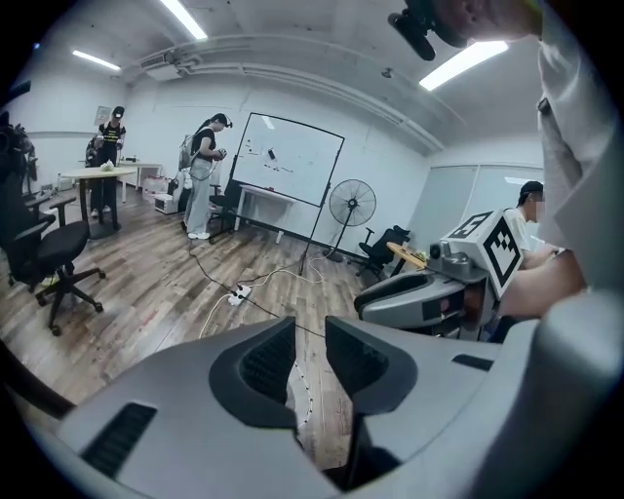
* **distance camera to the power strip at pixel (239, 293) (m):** 1.14
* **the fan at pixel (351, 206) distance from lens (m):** 2.41
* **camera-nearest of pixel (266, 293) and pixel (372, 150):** pixel (266, 293)
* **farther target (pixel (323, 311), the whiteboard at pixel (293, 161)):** whiteboard at pixel (293, 161)
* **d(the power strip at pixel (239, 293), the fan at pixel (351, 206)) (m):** 2.11
